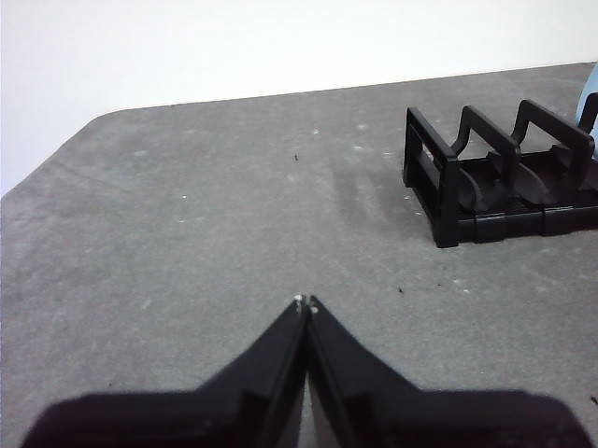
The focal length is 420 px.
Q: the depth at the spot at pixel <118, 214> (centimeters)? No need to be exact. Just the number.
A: 43
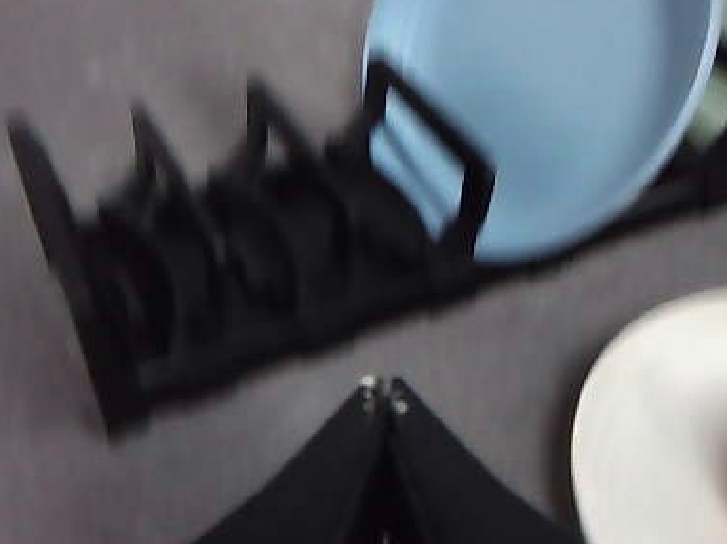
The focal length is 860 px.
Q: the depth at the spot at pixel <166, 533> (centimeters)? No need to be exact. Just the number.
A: 32
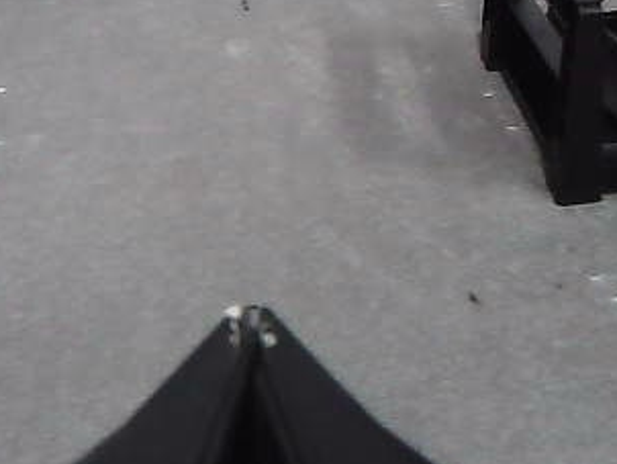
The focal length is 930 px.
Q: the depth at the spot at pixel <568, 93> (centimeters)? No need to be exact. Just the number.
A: 33
